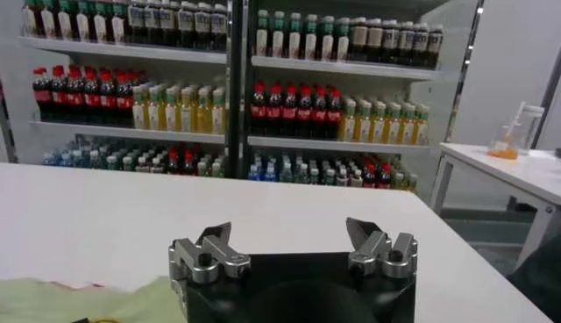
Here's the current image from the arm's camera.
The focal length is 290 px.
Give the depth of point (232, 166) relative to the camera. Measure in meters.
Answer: 1.33 m
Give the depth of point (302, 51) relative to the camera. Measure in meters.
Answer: 1.33 m
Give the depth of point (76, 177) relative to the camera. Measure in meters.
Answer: 0.61 m
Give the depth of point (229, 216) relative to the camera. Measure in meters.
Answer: 0.52 m
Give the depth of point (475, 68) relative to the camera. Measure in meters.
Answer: 1.90 m
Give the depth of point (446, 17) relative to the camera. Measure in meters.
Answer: 1.32 m
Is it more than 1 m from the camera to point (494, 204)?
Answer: yes
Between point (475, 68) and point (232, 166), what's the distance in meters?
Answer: 1.72 m
